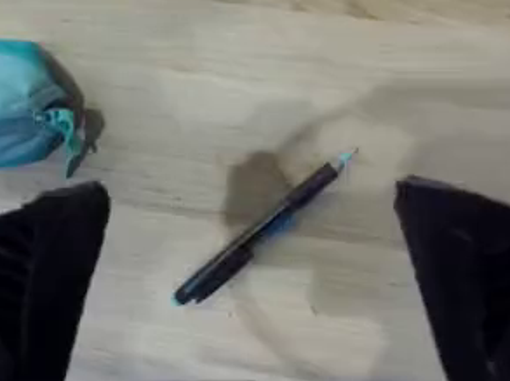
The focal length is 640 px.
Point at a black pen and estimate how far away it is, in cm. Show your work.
Position in the image: (227, 263)
Edges: (180, 303), (351, 158)
Span in the image = √((351 - 180)² + (303 - 158)²) = 224 px
True span ≈ 13.9 cm
Distance = focal length · true span / span in the image = 640 · 13.9 / 224 = 39.7 cm
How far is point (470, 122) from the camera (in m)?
0.38
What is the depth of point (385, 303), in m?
0.39
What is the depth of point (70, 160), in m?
0.40
